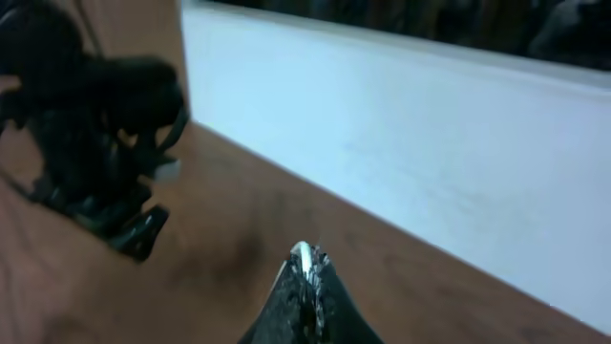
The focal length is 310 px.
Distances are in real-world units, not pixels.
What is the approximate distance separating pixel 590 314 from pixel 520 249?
0.138 m

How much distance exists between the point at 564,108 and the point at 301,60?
1.607 feet

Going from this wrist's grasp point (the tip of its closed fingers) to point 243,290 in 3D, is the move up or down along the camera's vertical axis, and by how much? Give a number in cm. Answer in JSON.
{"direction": "down", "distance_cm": 16.8}

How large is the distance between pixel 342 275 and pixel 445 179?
0.873ft

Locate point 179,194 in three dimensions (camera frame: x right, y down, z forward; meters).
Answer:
(-0.290, 0.057, 0.733)

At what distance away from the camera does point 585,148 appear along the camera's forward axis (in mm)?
441

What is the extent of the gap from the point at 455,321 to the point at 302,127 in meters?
0.513

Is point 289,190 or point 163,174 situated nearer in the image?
point 163,174

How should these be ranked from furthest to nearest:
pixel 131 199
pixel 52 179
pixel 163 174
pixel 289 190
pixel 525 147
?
pixel 289 190
pixel 525 147
pixel 163 174
pixel 131 199
pixel 52 179

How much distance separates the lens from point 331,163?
2.473 ft

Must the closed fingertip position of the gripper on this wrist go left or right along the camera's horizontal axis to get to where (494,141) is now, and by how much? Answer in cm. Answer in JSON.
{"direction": "right", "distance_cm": 31.9}

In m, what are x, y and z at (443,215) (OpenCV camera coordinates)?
(0.281, 0.090, 0.615)

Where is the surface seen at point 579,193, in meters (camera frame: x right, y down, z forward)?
(0.418, 0.035, 0.463)

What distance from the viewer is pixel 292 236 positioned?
64.4cm

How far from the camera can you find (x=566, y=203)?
477 mm

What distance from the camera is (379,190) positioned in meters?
0.692

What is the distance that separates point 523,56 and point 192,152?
805 millimetres

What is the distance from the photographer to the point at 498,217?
0.549 m

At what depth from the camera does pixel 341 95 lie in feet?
2.198

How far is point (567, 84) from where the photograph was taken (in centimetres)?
43.3

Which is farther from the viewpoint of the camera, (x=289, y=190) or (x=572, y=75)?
(x=289, y=190)

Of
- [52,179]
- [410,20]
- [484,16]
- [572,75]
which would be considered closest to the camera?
[52,179]

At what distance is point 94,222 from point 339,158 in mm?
527

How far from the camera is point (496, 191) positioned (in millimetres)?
536

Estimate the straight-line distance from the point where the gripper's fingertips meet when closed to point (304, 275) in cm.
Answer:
1.7

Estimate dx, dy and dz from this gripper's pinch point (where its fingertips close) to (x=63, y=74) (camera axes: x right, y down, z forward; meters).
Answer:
(-0.175, -0.105, 0.130)

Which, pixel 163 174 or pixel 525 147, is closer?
pixel 163 174
